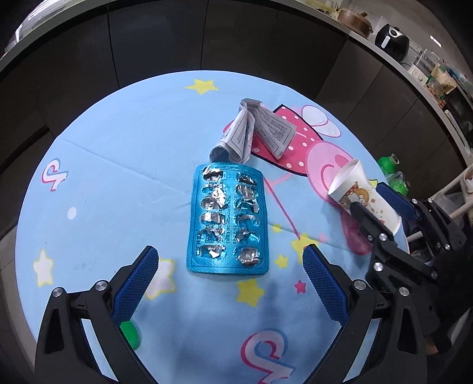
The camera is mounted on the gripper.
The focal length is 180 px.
> If the arm must grab whichever item is horizontally nearer the right edge of the image, which does it take, the cup or the teal emptied blister pack? Return JSON.
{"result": "the cup"}
> Which side should I shove the cup from, right or left, so it slides out of the frame across the closer side edge? Return JSON.
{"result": "left"}
